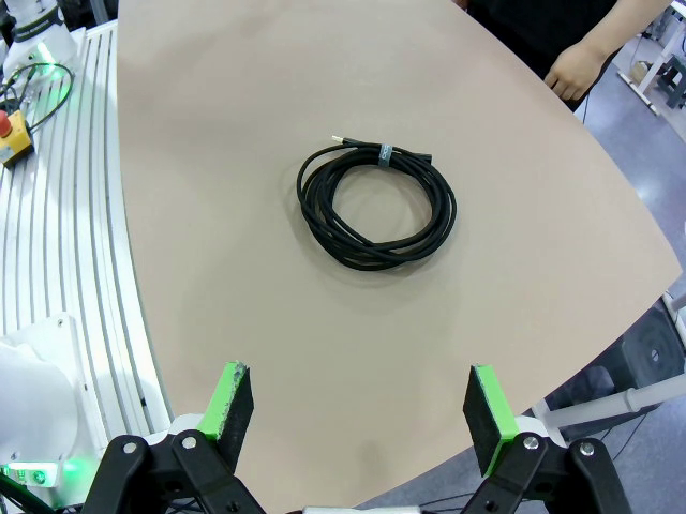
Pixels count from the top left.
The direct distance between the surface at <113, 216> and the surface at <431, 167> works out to 0.441 meters.
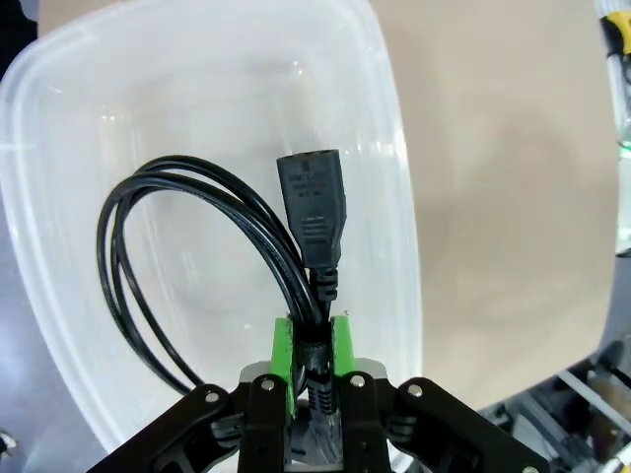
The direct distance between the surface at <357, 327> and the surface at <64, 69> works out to 0.280 meters.
